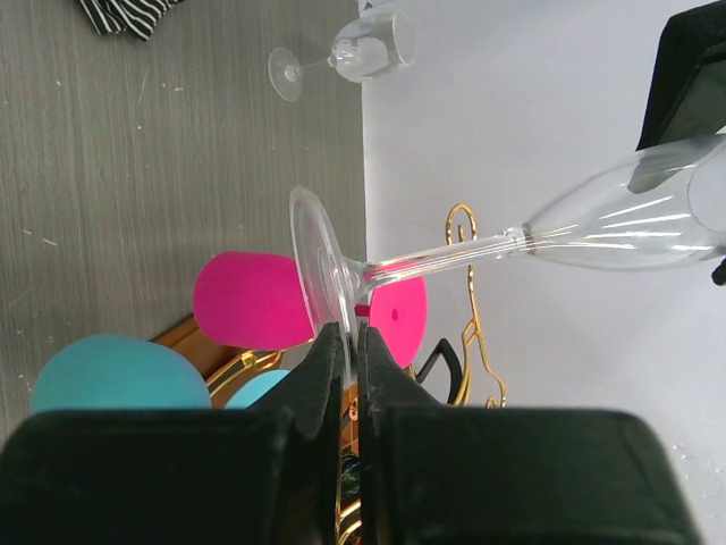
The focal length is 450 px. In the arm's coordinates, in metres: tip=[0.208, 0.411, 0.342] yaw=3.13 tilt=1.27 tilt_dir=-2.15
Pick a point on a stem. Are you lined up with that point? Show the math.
Stem: pixel (445, 258)
Spot straight below the gripper: left of the image
Gap right in the image ≈ 0.030 m
Gap up in the image ≈ 0.025 m
Image right, in the arm's axes = (cos(yaw), sin(yaw)) = (cos(3.13), sin(3.13)) = (-1.000, 0.012)
Image up, in the arm's axes = (-sin(yaw), cos(yaw)) = (-0.012, -1.000)
Move = gap right × image right + gap up × image up = 0.030 × (-1.000, 0.012) + 0.025 × (-0.012, -1.000) = (-0.030, -0.025) m
New position = tip + move = (0.208, 0.411) + (-0.030, -0.025) = (0.178, 0.386) m
Length of the move = √((-0.030)² + (-0.025)²) = 0.039 m
Lined up (within 0.02 m)? 0.039 ≥ 0.02, so no
